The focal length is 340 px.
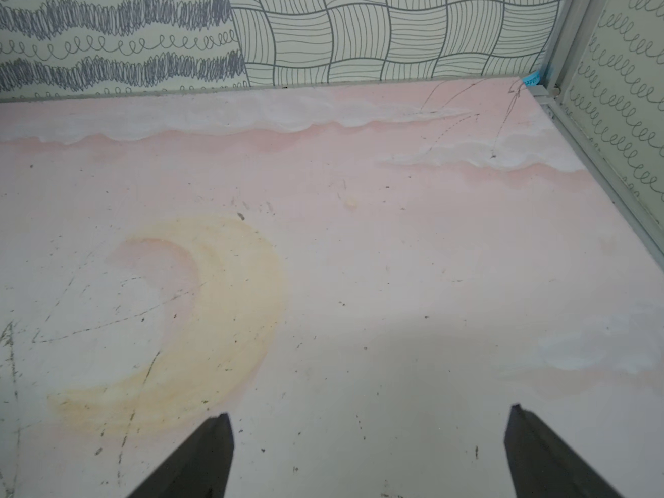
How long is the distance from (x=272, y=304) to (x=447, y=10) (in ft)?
1.219

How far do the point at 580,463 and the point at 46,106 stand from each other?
527 millimetres

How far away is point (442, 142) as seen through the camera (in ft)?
1.071

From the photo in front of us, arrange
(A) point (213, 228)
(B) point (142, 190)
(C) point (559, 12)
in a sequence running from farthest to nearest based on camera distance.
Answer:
(C) point (559, 12) → (B) point (142, 190) → (A) point (213, 228)

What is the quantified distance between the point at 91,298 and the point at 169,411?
102 millimetres

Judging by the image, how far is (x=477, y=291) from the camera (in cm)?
22.7

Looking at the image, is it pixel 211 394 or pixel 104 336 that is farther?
pixel 104 336

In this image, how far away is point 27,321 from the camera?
241mm

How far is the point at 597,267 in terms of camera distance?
230mm

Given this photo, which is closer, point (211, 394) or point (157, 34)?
point (211, 394)

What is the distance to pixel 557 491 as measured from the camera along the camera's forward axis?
69 millimetres

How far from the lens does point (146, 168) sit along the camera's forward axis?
32.9 centimetres

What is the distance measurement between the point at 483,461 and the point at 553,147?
27.7 centimetres

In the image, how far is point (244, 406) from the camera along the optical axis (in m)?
0.197

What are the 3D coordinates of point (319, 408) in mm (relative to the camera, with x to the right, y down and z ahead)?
(-6, 82, 193)

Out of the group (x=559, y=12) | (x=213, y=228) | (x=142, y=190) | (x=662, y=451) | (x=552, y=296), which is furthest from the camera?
(x=559, y=12)

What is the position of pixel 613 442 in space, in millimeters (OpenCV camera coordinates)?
(149, 95, 168)

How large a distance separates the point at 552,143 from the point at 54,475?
42.9cm

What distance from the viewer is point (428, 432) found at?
0.592 ft

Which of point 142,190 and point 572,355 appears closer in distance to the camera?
point 572,355

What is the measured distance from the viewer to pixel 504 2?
1.229 feet

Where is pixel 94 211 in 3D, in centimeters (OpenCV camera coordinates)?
(-19.3, -3.0, 29.9)
